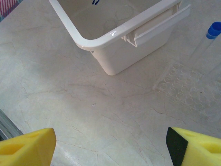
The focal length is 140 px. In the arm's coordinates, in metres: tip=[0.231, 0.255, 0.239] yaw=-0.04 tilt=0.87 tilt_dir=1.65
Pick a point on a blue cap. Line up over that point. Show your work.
Blue cap: pixel (214, 29)
Going straight down, the gripper lands at: (125, 139)
Error right in the picture ~ 0.129 m
Error up in the picture ~ 0.128 m
Picture right, in the arm's axes = (cos(yaw), sin(yaw)) = (cos(-0.04), sin(-0.04)) = (0.999, -0.040)
Picture up, in the arm's axes = (-sin(yaw), cos(yaw)) = (0.040, 0.999)
Move = error right * picture right + error up * picture up = 0.129 * (0.999, -0.040) + 0.128 * (0.040, 0.999) = (0.134, 0.123) m
Target = tip + move = (0.231, 0.255) + (0.134, 0.123) = (0.365, 0.378) m
Distance to move = sqrt(0.134**2 + 0.123**2) = 0.182 m
Lined up before the move (within 0.02 m)? 0.182 >= 0.02, so no
